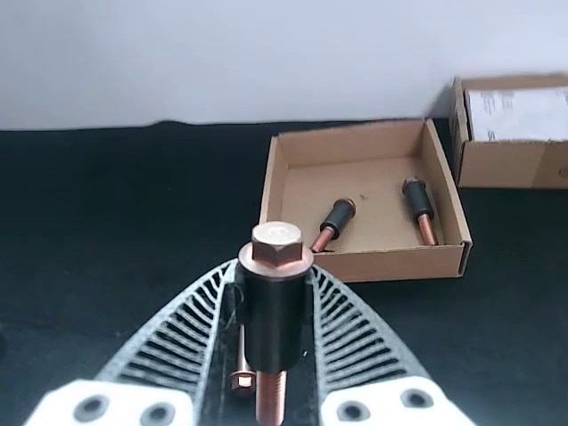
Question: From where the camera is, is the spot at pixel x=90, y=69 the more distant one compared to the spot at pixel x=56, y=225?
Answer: yes

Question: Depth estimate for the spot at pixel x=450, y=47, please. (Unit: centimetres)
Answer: 39.6 cm

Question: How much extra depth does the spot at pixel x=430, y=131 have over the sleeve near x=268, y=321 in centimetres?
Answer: 24.3 cm

